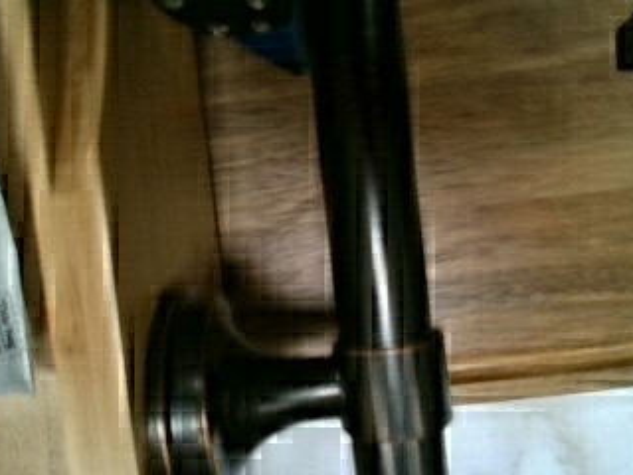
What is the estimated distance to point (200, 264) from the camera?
0.183 m

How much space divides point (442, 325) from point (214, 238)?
3.15 inches

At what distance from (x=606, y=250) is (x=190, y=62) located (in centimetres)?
14.8

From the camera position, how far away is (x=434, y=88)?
19.9 cm

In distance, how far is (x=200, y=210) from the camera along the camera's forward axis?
188 millimetres

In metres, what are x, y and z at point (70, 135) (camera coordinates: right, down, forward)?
(-0.052, -0.022, 0.131)

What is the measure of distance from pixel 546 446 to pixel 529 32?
0.471 feet

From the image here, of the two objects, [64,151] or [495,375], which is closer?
[64,151]

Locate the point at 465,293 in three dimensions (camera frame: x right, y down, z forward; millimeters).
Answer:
(50, 19, 201)

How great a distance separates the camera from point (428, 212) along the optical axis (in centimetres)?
20.0

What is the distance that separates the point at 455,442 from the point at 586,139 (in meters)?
0.115

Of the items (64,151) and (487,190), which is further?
(487,190)

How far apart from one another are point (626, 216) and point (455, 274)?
5.9 centimetres

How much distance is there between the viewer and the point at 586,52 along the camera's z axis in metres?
0.196

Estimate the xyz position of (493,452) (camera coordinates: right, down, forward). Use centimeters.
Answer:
(6.3, 7.7, 21.8)

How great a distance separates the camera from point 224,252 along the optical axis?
203 millimetres

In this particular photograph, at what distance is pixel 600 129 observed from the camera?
0.197 meters

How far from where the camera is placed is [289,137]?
201 mm

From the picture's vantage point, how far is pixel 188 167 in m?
0.183

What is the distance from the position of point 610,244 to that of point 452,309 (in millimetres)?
57
